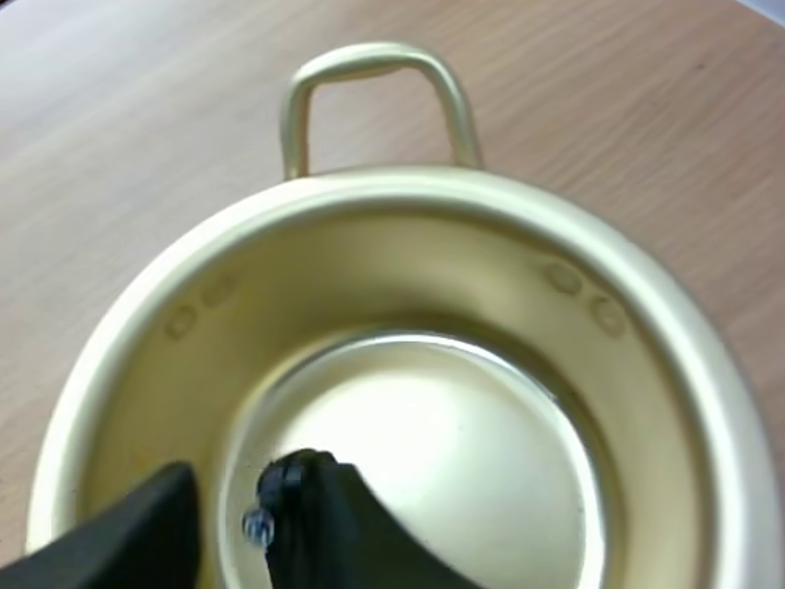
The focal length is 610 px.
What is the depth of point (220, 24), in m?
0.330
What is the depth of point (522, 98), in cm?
25.3
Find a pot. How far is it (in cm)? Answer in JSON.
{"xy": [441, 326], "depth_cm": 19.5}
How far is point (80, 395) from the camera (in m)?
0.160
